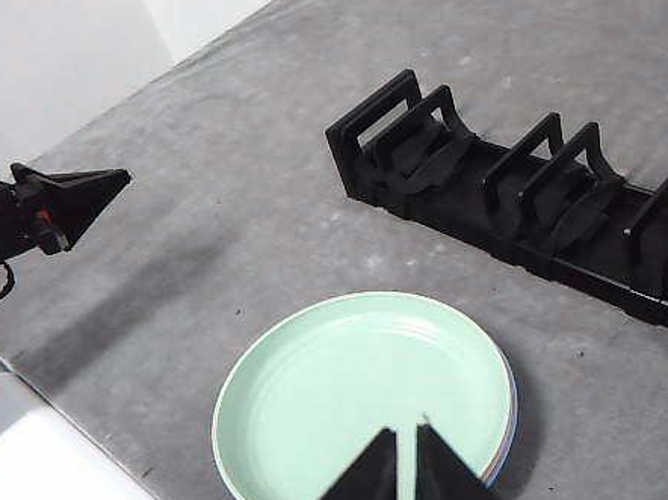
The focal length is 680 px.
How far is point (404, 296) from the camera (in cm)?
52.4
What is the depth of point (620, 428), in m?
0.444
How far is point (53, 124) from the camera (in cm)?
156.4
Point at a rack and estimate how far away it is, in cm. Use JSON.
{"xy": [588, 221], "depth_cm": 56.1}
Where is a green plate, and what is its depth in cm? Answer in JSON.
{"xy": [333, 396], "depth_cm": 50.2}
